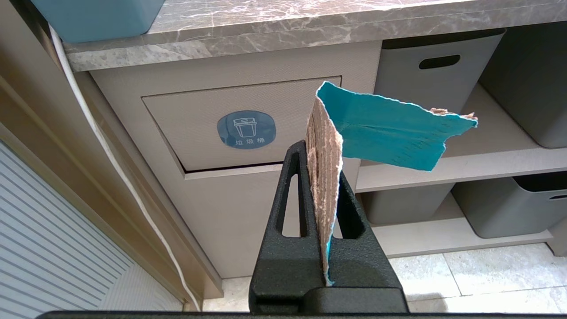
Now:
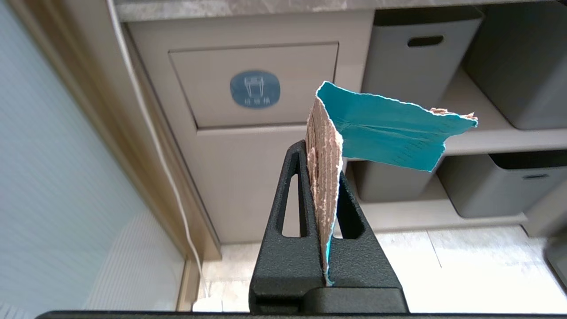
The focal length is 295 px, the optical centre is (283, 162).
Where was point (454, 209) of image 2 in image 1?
[472, 229]
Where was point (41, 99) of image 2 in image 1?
out of view
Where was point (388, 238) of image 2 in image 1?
[401, 263]
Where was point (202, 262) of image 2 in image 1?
[201, 301]
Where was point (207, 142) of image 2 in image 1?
[196, 186]
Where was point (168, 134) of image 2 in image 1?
[151, 182]
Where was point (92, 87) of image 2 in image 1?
[52, 146]
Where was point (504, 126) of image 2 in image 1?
[529, 145]
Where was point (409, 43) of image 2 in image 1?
[421, 65]
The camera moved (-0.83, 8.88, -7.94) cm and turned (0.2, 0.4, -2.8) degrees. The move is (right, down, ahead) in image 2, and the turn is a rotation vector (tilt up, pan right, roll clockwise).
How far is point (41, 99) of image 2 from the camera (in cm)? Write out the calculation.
In image 1: out of view, so can't triangulate
Estimated depth ≈ 40.8 cm
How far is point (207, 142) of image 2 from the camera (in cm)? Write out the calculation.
In image 1: (196, 186)
Lens distortion: small
With the camera's turn undone = (196, 186) rotated by (-0.2, -0.4, 2.8) degrees = (193, 183)
Disparity in y = 183 - 142 = 41 px
Pixels from centre = 183 - 162 = 21 px
Depth = (focal length × move down - pixels from centre × move ahead) / disparity = (295 × 8.88 - 21 × (-7.94)) / 41 = (2619.6 - (-166.74)) / 41 = 2786.34 / 41 = 68.0 cm
